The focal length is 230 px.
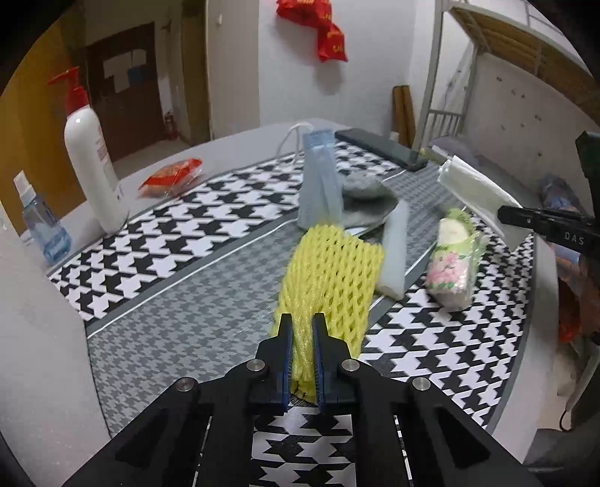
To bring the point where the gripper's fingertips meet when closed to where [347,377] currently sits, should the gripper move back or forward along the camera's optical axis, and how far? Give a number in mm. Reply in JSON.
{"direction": "back", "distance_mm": 58}

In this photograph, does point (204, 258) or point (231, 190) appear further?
point (231, 190)

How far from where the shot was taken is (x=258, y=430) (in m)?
0.097

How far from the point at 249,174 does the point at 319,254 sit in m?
0.178

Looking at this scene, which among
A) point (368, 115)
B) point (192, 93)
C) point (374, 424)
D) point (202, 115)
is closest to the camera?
point (374, 424)

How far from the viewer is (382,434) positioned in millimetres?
46

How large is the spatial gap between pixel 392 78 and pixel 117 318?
2299mm

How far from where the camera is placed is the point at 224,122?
1.451 meters

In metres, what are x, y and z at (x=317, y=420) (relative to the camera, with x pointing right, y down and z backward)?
(0.008, 0.086, -0.103)

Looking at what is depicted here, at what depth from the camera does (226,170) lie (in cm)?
28.0

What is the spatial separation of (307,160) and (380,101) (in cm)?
202.7

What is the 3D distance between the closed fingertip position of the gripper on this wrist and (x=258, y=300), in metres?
0.038

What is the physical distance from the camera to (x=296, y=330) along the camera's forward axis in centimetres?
12.0

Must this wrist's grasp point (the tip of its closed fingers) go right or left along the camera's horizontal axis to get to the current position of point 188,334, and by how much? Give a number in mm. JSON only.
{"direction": "left", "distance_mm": 74}

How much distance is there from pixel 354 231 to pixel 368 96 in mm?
1870

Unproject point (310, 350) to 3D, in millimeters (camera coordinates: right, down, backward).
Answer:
(4, 46, -113)

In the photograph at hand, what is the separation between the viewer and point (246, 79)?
0.995 meters

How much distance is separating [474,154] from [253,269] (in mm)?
1757

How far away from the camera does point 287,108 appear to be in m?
1.156

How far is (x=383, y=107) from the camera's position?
1.629 m

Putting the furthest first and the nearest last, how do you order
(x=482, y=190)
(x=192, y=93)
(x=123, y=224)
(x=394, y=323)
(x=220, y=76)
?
(x=192, y=93), (x=220, y=76), (x=123, y=224), (x=482, y=190), (x=394, y=323)

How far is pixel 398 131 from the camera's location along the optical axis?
5.974 feet

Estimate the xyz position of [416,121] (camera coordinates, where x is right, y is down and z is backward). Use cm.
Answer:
(113.8, -138.3, -177.1)

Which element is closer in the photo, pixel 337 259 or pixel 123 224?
pixel 337 259

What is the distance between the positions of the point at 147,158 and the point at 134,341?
3.167 metres

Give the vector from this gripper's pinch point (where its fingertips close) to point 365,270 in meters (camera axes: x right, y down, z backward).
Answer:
(0.043, -0.028, -0.019)

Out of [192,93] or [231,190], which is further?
[192,93]
